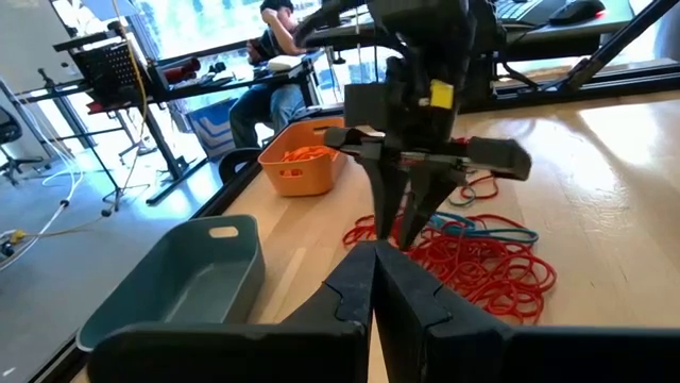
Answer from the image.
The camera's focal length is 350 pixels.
Prompt: Which way, right or left, should a helper shove the yellow tag at (440, 88), as seen by the camera, so the gap between it and the gripper grows? Format: JSON
Response: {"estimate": "right"}

Prompt: Would turning the camera to the left make the slate blue basket at (194, 281) drift toward the edge of the frame? Format: JSON
Response: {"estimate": "no"}

